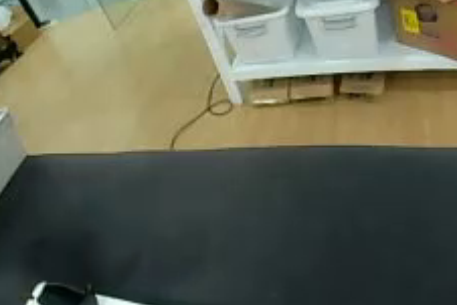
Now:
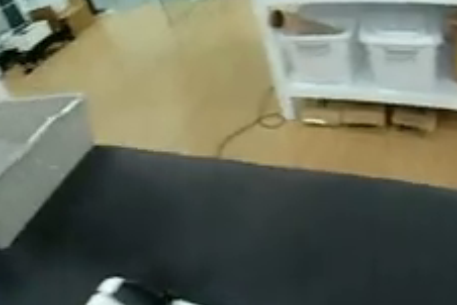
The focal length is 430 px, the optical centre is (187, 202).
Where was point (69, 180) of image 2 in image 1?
[4, 194]
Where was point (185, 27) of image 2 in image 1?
[127, 28]
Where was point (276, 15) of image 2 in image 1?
[209, 2]
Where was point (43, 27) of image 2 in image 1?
out of view
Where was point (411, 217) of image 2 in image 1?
[330, 180]
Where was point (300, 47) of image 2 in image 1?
[238, 30]
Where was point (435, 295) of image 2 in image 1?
[360, 257]
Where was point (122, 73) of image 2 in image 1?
[70, 82]
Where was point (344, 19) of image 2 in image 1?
out of view
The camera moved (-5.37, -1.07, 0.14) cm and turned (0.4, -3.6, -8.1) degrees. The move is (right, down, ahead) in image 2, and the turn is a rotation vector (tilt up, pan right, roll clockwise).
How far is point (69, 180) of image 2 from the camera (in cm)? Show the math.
In image 1: (4, 194)
Lens distortion: too large to triangulate
Depth by eye: about 56.9 cm
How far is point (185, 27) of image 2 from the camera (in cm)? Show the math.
In image 1: (127, 28)
Lens distortion: too large to triangulate
Depth by eye: about 310.7 cm
